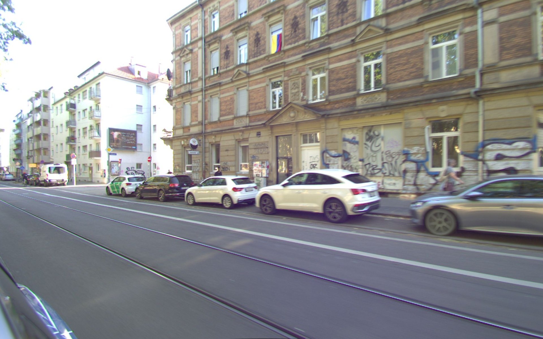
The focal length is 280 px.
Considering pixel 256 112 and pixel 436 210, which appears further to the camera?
pixel 256 112

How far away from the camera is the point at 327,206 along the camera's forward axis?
900cm

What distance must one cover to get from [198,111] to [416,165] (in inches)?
677

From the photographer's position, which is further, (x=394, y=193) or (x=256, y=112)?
(x=256, y=112)

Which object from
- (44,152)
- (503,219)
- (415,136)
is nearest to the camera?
(503,219)

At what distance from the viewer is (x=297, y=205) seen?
960 cm

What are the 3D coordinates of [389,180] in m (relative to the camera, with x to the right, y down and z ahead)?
(6.13, 0.59, 14.14)

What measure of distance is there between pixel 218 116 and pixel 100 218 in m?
14.1

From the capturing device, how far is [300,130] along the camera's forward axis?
1722 centimetres

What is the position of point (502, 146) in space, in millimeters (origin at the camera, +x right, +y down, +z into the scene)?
(9076, -836, 10906)

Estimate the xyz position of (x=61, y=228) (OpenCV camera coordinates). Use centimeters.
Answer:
(-573, 161, 786)

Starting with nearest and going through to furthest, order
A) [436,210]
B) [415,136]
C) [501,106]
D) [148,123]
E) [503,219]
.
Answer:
1. [503,219]
2. [436,210]
3. [501,106]
4. [415,136]
5. [148,123]

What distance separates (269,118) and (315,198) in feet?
34.9

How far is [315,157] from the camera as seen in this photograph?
1682cm

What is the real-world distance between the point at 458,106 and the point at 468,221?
7.35 meters

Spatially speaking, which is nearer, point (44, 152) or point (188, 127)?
point (188, 127)

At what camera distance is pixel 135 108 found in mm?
40380

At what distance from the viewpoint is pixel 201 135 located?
76.4 feet

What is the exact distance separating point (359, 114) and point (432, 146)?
12.3 ft

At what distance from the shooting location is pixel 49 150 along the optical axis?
184 ft

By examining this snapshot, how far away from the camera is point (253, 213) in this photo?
11.0 metres

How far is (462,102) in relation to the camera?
11.9 m

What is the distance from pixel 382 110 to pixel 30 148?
74.0 meters
